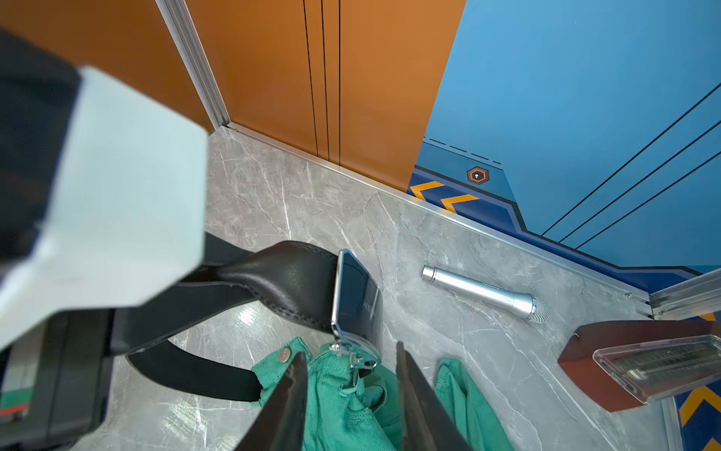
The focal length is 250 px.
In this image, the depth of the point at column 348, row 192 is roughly 65.0 cm.
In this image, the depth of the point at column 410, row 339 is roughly 47.2 cm.
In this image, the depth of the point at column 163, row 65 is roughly 60.7 cm.
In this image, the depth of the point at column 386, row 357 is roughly 45.4 cm.
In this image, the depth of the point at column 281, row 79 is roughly 60.1 cm.
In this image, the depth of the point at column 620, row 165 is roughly 42.0 cm.
